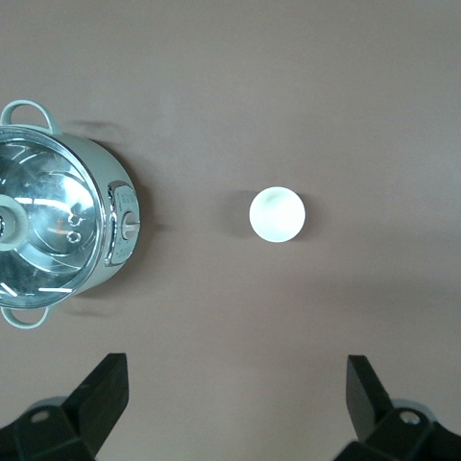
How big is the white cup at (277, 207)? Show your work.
Actual size ≈ 7.9 cm
Opposite edges: (277, 186), (277, 242)
Size in pixels = 242 - 186 = 56 px
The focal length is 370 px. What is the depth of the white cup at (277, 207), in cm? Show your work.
Depth = focal length * actual size / size in pixels = 370 * 7.9 / 56 = 52.2 cm
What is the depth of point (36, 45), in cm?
58.5
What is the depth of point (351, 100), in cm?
57.2
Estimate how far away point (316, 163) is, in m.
0.587
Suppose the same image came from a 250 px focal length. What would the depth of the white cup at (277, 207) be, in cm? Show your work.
Depth = focal length * actual size / size in pixels = 250 * 7.9 / 56 = 35.3 cm
